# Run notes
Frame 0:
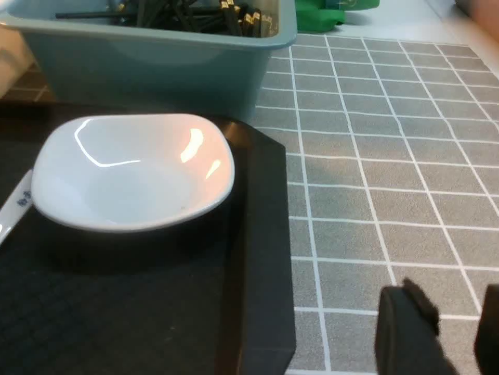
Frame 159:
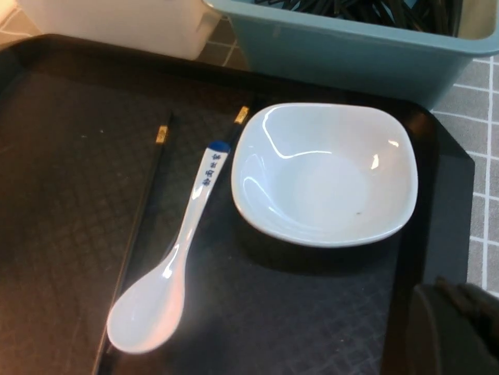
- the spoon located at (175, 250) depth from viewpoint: 328 mm.
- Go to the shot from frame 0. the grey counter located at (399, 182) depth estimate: 380 mm.
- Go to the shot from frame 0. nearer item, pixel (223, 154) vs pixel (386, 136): Pixel (223, 154).
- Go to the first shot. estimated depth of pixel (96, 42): 360 mm.
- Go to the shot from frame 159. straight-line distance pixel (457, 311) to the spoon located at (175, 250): 253 mm.
